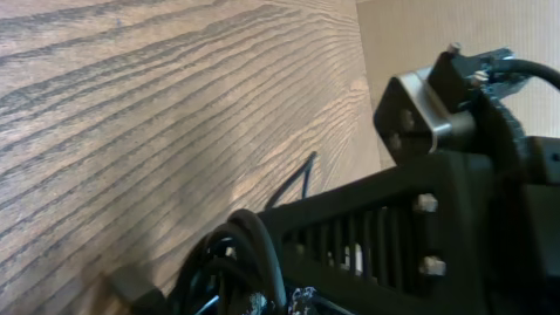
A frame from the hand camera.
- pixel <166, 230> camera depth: 0.184 m
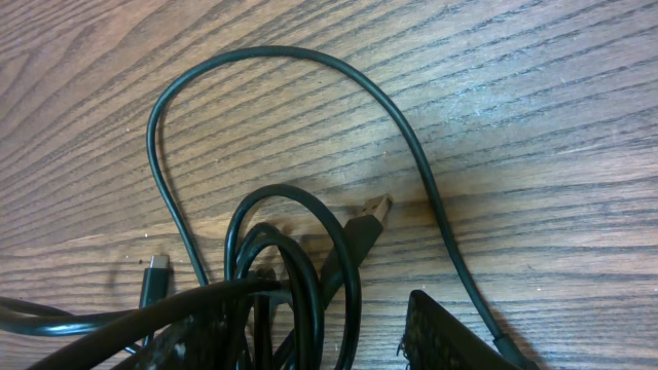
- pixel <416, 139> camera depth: 0.133 m
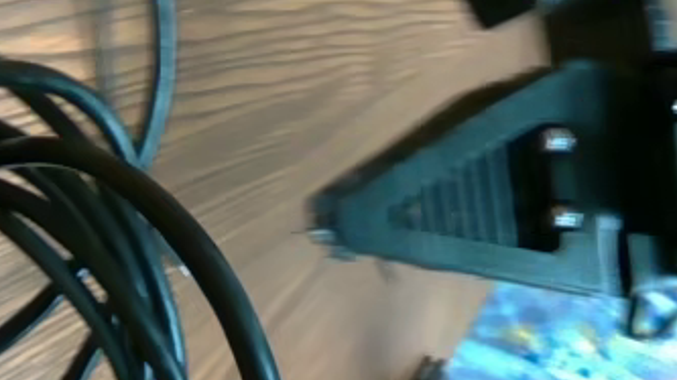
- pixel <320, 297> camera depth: 0.435 m
